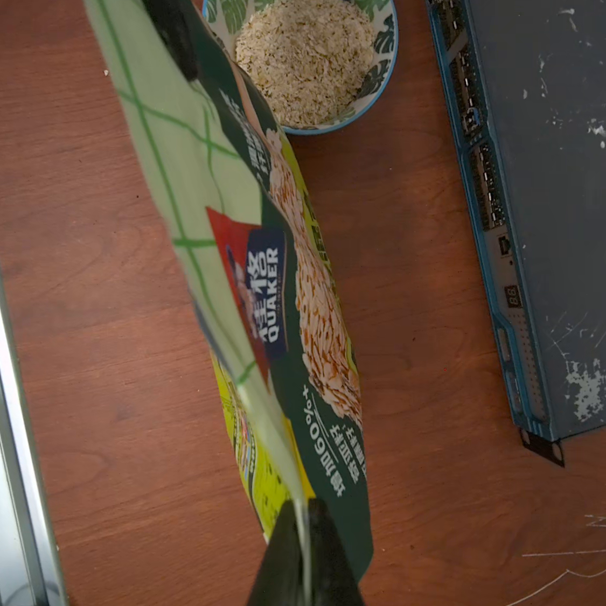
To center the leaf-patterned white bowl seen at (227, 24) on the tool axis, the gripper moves 6 cm left and 14 cm up.
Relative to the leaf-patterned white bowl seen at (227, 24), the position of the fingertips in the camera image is lower.
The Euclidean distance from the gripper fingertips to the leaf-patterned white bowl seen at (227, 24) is 29 cm.
